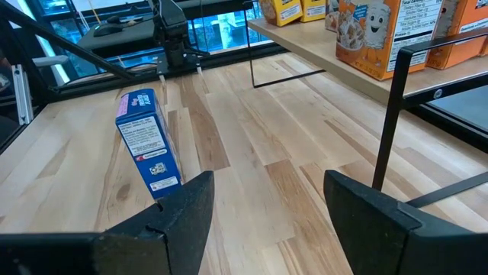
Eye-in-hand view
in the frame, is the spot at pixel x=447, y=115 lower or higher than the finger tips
higher
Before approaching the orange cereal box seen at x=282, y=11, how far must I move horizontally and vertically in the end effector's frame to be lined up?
0.042 metres to the right; 0.106 metres up
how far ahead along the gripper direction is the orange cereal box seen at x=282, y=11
approx. 0.343 metres
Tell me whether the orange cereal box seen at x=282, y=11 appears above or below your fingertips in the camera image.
above
